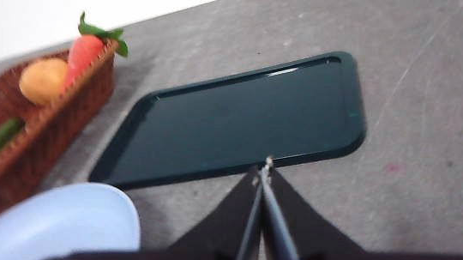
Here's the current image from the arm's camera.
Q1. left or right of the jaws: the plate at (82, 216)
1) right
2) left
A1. 2

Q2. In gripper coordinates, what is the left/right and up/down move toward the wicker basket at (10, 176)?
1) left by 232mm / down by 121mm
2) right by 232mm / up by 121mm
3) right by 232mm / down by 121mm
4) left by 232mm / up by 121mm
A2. 1

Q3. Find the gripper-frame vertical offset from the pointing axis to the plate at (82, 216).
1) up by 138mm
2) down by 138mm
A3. 2

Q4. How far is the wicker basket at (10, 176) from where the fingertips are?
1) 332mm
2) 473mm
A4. 1

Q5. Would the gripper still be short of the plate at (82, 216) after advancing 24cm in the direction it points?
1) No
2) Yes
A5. 1

